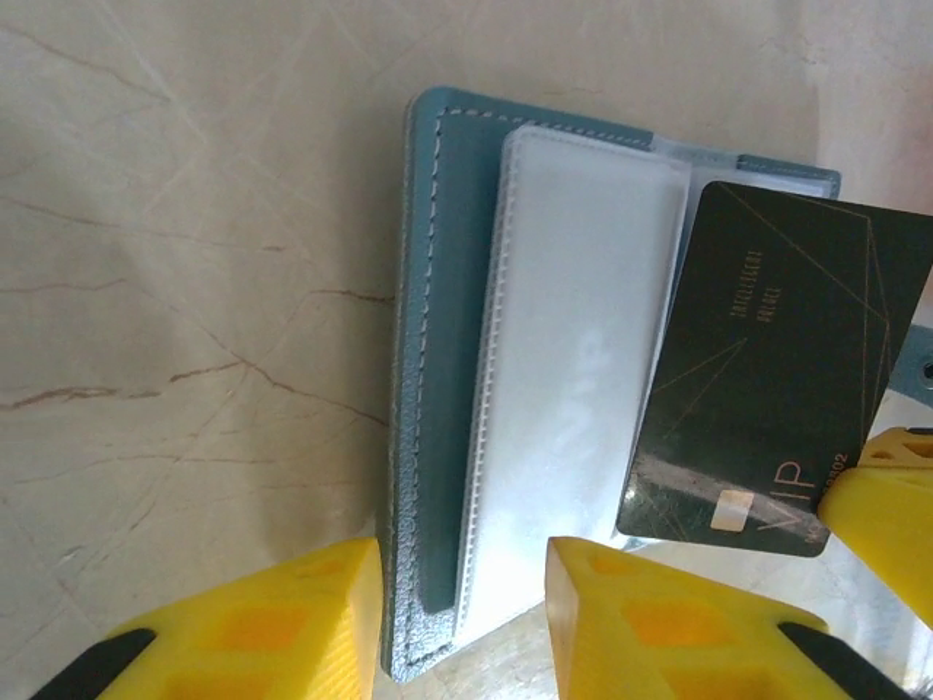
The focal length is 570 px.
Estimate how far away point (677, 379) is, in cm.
13.0
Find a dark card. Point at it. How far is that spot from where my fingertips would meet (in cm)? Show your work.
Where the fingertips would meet: at (463, 568), depth ≈ 9.3 cm
Dark card: at (798, 290), depth ≈ 12.5 cm
Ahead = object depth - fingertip depth = 12.5 - 9.3 = 3.2 cm
Right of the fingertips ≈ 7.4 cm
Down from the fingertips ≈ -4.9 cm
Distance = √(ahead² + right² + down²) = √(3.2² + 7.4² + (-4.9)²) = 9.4 cm
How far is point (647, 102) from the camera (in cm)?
12.5
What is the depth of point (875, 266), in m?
0.122
